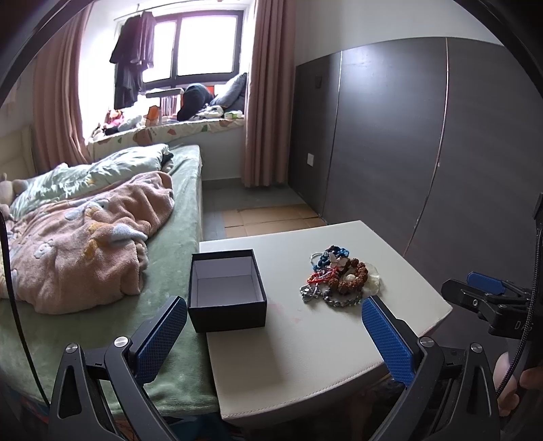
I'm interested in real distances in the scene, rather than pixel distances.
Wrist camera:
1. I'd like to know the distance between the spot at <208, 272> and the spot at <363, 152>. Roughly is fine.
Approximately 97 cm
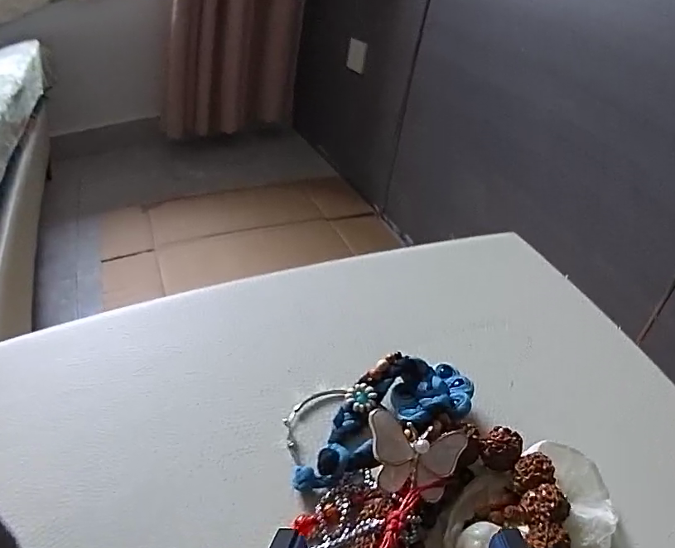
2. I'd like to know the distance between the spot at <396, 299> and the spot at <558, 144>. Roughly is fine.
Approximately 59 cm
